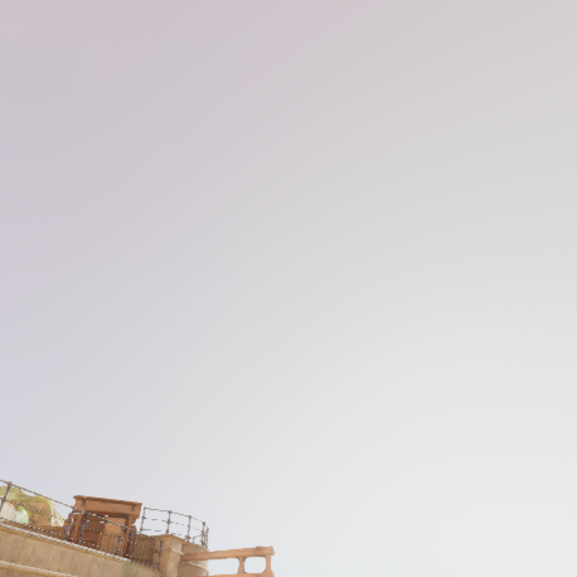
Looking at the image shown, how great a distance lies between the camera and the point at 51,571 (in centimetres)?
855

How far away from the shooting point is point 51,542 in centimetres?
887

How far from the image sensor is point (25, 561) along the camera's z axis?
817 cm

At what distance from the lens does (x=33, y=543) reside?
8.46 m

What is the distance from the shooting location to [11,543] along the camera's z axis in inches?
315

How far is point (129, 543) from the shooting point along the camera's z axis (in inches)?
501

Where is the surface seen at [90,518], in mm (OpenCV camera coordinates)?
(-6985, 8140, 12798)

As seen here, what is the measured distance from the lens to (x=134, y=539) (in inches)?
506

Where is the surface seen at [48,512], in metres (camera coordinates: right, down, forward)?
(-11.41, 10.70, 17.19)

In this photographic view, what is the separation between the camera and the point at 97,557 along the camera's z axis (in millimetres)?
10057

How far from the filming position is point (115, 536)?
12.0 m
